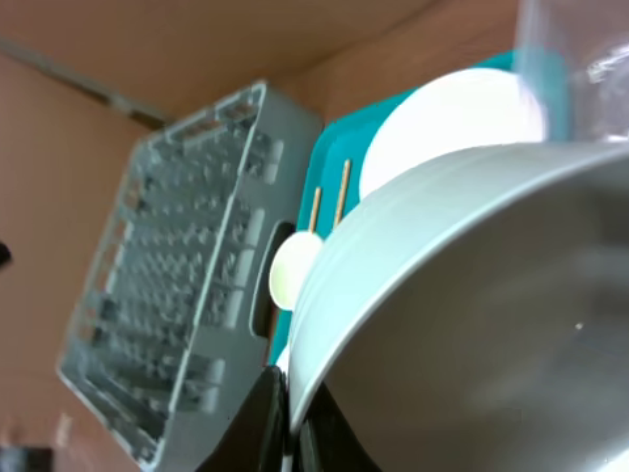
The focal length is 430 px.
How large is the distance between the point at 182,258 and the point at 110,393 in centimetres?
24.7

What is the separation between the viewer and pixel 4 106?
35.16 inches

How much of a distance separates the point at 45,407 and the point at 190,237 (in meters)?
0.568

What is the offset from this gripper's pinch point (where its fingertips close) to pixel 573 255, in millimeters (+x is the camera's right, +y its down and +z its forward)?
(90, -28, 49)

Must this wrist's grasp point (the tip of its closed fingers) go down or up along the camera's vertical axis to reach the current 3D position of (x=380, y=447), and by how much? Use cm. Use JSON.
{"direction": "down", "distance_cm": 4.0}

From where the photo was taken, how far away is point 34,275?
0.910 meters

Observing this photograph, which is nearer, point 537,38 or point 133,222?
point 537,38

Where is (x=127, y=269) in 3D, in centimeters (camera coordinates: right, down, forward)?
(-38.9, 7.0, 86.3)

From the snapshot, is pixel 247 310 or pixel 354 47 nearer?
pixel 247 310

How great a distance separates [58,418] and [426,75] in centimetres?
101.6

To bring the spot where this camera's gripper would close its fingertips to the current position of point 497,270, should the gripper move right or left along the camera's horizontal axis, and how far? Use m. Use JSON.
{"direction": "right", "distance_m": 0.068}

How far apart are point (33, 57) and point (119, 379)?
2.344ft

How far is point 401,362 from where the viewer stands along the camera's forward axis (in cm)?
15.4

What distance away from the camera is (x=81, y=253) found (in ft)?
3.212

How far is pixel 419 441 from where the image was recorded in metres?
0.157

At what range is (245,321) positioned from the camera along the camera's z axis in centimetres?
51.2

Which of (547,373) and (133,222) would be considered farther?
(133,222)

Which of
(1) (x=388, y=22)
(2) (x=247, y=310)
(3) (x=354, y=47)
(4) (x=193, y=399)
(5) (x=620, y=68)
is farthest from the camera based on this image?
(3) (x=354, y=47)

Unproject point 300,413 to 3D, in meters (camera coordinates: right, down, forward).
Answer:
(-0.002, 0.030, 0.071)

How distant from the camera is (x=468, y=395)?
16.0 centimetres

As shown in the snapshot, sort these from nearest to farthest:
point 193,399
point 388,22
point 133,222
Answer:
point 193,399 < point 388,22 < point 133,222

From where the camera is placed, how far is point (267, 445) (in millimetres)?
62

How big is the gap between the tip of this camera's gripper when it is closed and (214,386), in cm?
42.7

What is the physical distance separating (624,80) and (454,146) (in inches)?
5.39

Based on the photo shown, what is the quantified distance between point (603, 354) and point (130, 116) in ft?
3.792

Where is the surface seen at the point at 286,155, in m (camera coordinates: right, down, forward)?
(-0.038, -0.106, 0.560)

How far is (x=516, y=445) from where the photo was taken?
6.08 inches
